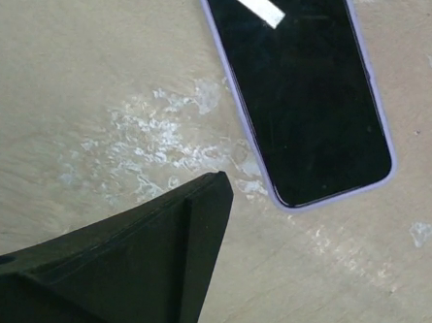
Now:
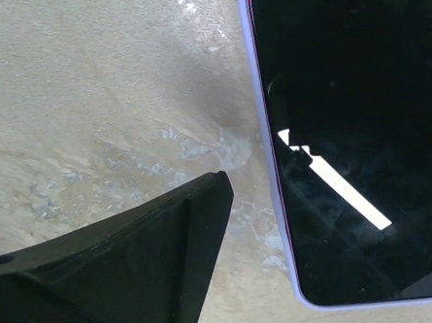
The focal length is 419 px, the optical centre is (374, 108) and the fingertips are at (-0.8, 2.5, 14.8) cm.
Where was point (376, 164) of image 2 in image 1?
[307, 80]
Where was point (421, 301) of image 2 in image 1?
[370, 186]
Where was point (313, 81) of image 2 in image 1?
[252, 24]
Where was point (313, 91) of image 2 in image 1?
[253, 31]
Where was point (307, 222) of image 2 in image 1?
[270, 136]
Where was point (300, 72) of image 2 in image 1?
[242, 19]
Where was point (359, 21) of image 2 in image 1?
out of view
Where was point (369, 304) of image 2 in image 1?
[331, 196]
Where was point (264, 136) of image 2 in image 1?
[229, 79]
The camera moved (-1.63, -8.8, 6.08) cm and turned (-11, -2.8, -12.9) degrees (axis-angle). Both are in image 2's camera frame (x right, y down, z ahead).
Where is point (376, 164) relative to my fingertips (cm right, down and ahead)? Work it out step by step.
Same point in image 1: (307, 80)
Lens distortion: small
With the camera's turn undone = (307, 80) rotated by (11, 2.8, 12.9) degrees = (343, -14)
Disparity in y = -14 - 164 = -178 px
Pixels from centre = -14 - 108 = -122 px
Depth = (focal length · move down - pixels from centre · move ahead) / disparity = (419 · (-8.8) - (-122) · 6.08) / (-178) = (-3687.2 - (-741.76)) / (-178) = -2945.44 / (-178) = 16.5 cm
Right of the camera = (x - centre x) · depth / focal length = (376 - 374) · 16.5 / 419 = 0.1 cm
Down from the camera = (y - centre y) · depth / focal length = (164 - 108) · 16.5 / 419 = 2.2 cm
Offset = (right, down, depth) - fingertips = (0.1, 2.2, 16.5) - (-0.8, 2.5, 14.8) = (0.9, -0.3, 1.7) cm
Between the fingers? maybe
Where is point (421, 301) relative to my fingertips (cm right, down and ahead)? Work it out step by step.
Same point in image 1: (370, 186)
Lens distortion: small
With the camera's turn undone = (370, 186) rotated by (11, 2.8, 12.9) degrees = (382, 105)
Disparity in y = 105 - 301 = -196 px
Pixels from centre = 105 - 108 = -3 px
Depth = (focal length · move down - pixels from centre · move ahead) / disparity = (419 · (-8.8) - (-3) · 6.08) / (-196) = (-3687.2 - (-18.24)) / (-196) = -3668.96 / (-196) = 18.7 cm
Right of the camera = (x - centre x) · depth / focal length = (421 - 374) · 18.7 / 419 = 2.1 cm
Down from the camera = (y - centre y) · depth / focal length = (301 - 108) · 18.7 / 419 = 8.6 cm
Offset = (right, down, depth) - fingertips = (2.1, 8.6, 18.7) - (-0.8, 2.5, 14.8) = (2.9, 6.1, 3.9) cm
Between the fingers? no
